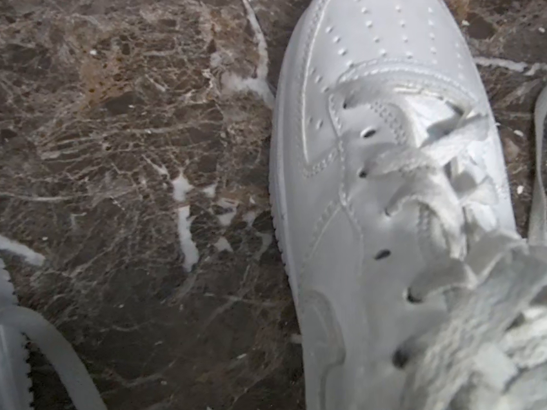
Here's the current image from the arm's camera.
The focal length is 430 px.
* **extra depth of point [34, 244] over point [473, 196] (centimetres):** 7.7
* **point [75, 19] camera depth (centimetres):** 22.0
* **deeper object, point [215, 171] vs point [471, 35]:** point [471, 35]
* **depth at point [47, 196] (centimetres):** 19.2
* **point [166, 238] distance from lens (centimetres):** 18.7
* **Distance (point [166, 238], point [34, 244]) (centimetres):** 4.8
